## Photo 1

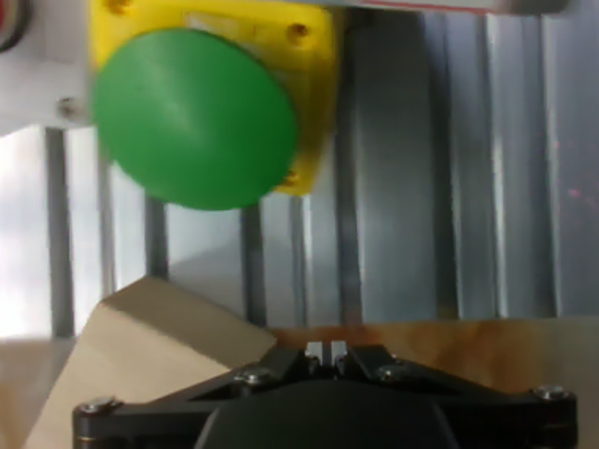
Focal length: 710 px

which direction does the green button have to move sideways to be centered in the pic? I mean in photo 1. right
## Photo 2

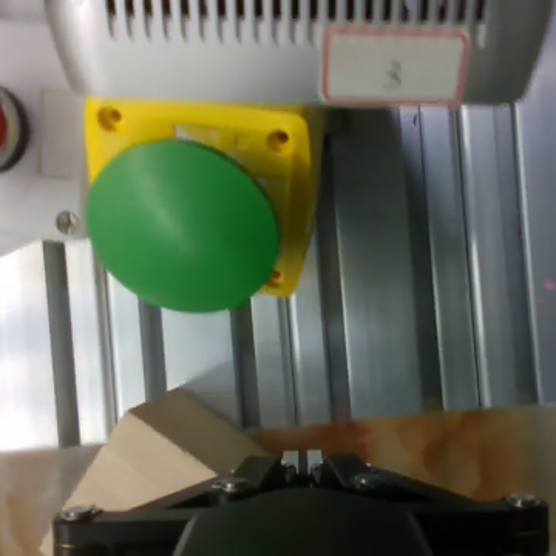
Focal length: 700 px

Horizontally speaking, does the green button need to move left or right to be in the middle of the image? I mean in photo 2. right
